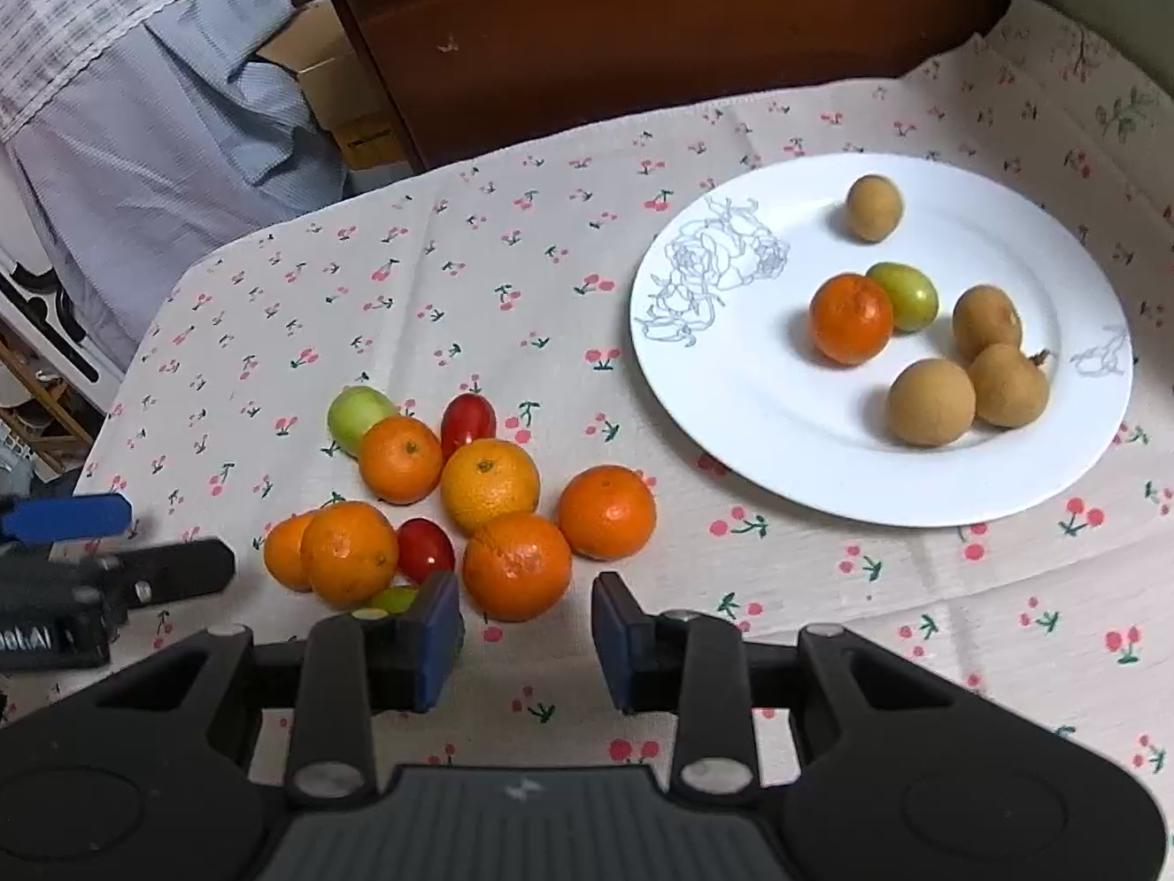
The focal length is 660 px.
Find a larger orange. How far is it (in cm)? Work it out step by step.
Location: (518, 560)
Opposite edges: (471, 596), (563, 535)
Size in the image = √((563 − 471)² + (596 − 535)²) = 110 px
True size ≈ 3.2 cm
Depth = focal length × true size / size in the image = 660 × 3.2 / 110 = 19.2 cm
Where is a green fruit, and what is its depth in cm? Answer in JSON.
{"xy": [911, 292], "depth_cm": 20.3}
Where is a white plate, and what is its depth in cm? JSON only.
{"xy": [724, 284], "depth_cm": 25.9}
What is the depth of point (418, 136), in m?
0.463
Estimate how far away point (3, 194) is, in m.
0.598
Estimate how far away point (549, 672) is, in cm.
18.8
